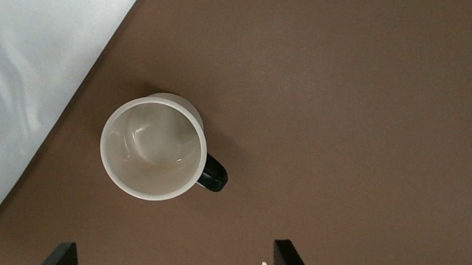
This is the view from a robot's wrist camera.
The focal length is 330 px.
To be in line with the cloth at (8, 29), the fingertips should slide 19.6 cm left.
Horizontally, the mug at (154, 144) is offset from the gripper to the left.
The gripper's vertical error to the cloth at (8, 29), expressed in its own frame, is 14.0 cm up.
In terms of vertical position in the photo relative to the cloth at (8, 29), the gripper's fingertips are further down.
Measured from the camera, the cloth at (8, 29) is 36.3 cm away.
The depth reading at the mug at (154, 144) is 37.6 cm.
